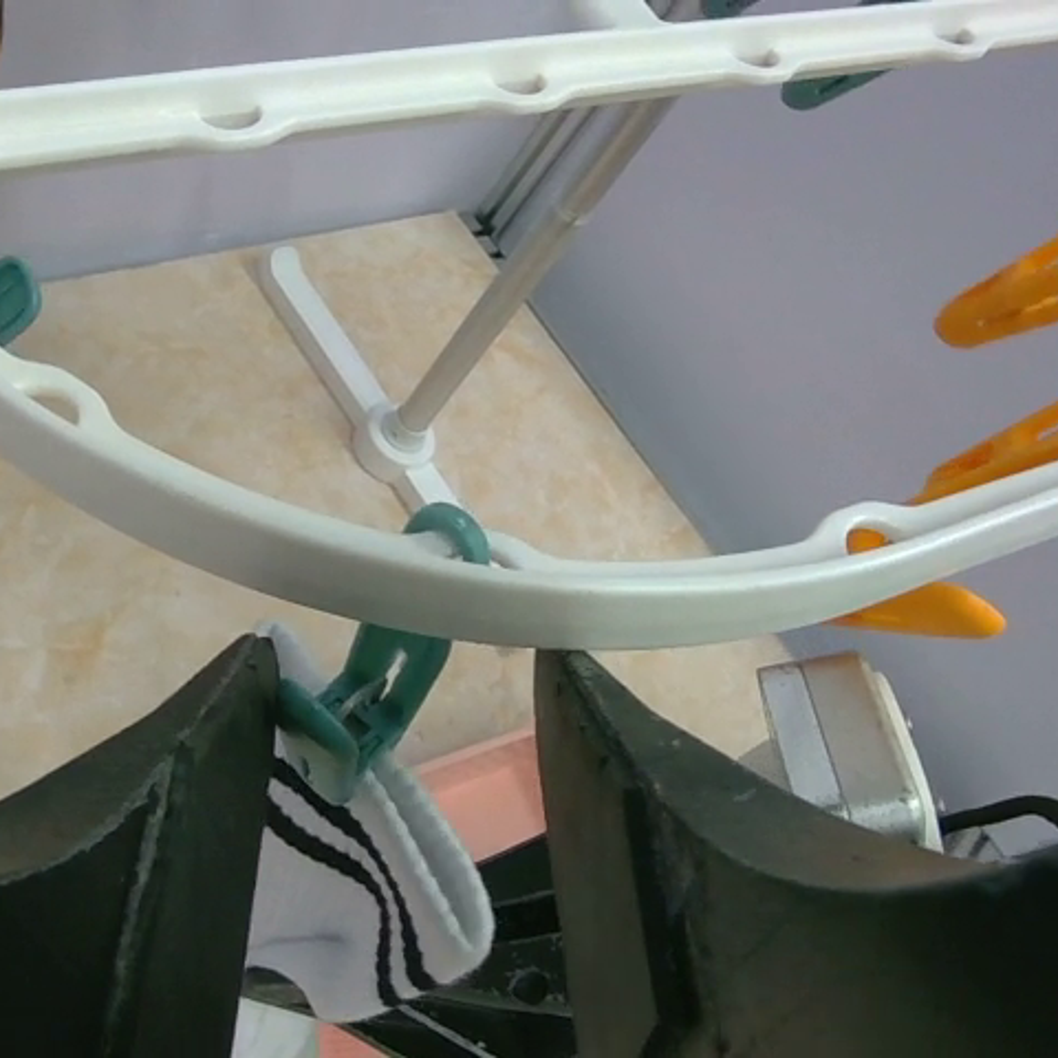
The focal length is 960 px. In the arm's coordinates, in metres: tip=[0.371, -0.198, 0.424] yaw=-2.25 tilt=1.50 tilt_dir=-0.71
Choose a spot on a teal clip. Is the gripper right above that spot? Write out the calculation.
Teal clip: pixel (325, 726)
Going straight down, the gripper lands at: (401, 652)
Offset right in the picture ~ -0.010 m
Offset up in the picture ~ -0.012 m
Picture right, in the arm's axes = (cos(yaw), sin(yaw)) = (cos(-2.25), sin(-2.25)) = (-0.628, -0.778)
Picture up, in the arm's axes = (-sin(yaw), cos(yaw)) = (0.778, -0.628)
Move = offset right * picture right + offset up * picture up = -0.010 * (-0.628, -0.778) + (-0.012) * (0.778, -0.628) = (-0.003, 0.015) m
Target = tip + move = (0.371, -0.198) + (-0.003, 0.015) = (0.368, -0.183) m
Distance to move = sqrt((-0.003)**2 + 0.015**2) = 0.015 m
Lined up (within 0.02 m)? 0.015 < 0.02, so yes
